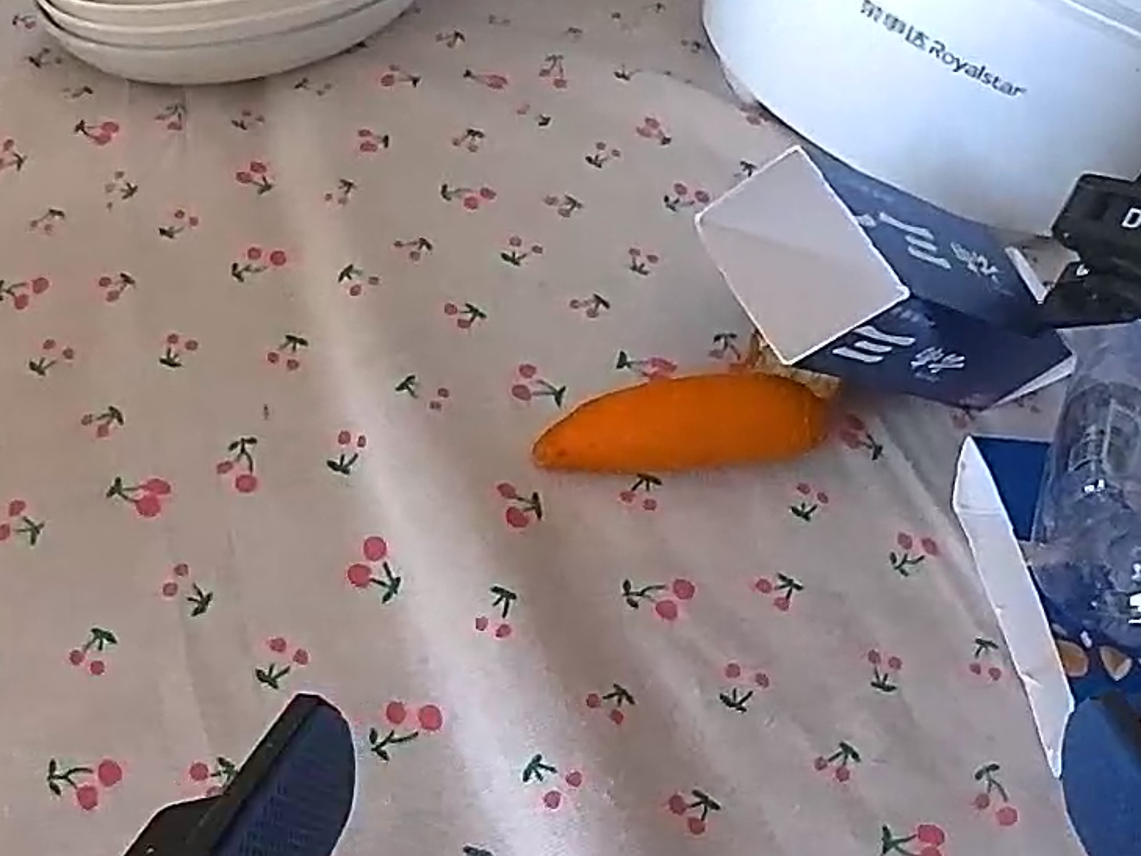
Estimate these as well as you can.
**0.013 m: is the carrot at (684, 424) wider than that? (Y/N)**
Y

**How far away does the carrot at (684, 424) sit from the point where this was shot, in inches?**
Roughly 9.8 in

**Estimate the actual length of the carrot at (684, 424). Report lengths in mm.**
Roughly 81 mm

